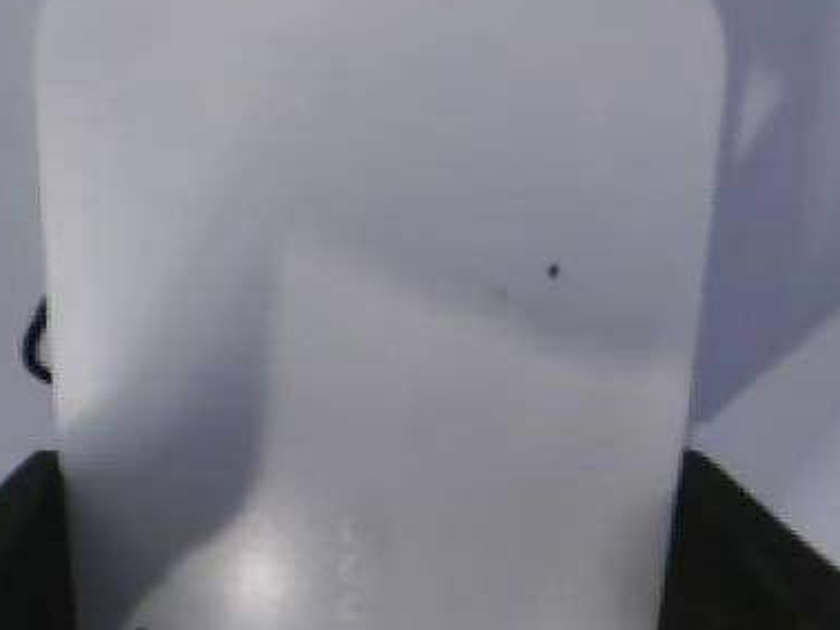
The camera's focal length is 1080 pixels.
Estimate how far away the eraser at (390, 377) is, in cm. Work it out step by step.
Physical size ≈ 6.1 cm
Edge pixels: (54, 377), (690, 377)
Size in pixels = 690 - 54 = 636 px
Depth = focal length × physical size / size in pixels = 1080 × 6.1 / 636 = 10.4 cm
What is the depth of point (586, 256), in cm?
9.9
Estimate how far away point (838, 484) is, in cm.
14.6
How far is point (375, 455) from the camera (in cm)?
10.6
